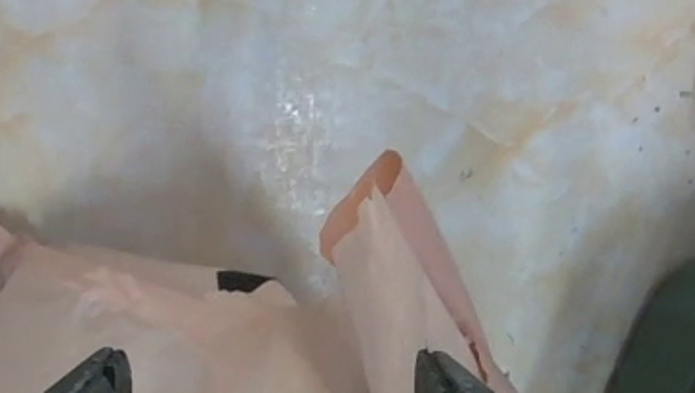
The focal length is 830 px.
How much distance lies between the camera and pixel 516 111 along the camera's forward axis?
35.5 centimetres

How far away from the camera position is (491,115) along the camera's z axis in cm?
35.0

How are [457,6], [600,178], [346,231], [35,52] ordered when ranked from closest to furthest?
[346,231]
[35,52]
[457,6]
[600,178]

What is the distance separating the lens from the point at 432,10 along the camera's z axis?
328mm

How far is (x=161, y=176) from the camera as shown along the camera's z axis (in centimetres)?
29.7

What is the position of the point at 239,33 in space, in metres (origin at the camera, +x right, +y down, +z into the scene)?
(-0.039, -0.058, 0.298)

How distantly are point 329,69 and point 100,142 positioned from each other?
0.293ft

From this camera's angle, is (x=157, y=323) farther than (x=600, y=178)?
No

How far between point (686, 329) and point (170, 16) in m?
0.260

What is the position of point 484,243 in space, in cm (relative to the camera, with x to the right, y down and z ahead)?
(5.8, 2.1, 36.4)

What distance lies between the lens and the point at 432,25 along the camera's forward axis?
1.081 feet

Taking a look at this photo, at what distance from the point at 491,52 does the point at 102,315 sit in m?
0.194

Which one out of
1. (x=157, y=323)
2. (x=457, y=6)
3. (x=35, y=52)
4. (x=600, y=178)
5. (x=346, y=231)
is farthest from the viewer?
(x=600, y=178)

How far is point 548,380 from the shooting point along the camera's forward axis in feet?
1.311

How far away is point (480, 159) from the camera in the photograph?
1.159ft

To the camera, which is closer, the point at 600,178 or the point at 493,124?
the point at 493,124

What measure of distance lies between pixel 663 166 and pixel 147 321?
26.9cm

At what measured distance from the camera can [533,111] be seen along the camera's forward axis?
1.177 ft

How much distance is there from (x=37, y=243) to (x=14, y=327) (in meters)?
0.047

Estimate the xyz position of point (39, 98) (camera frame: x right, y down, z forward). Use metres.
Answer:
(-0.104, -0.033, 0.273)

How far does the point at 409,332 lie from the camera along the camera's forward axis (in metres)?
0.186

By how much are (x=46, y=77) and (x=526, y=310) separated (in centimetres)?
23.2

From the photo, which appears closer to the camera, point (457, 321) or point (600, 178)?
point (457, 321)
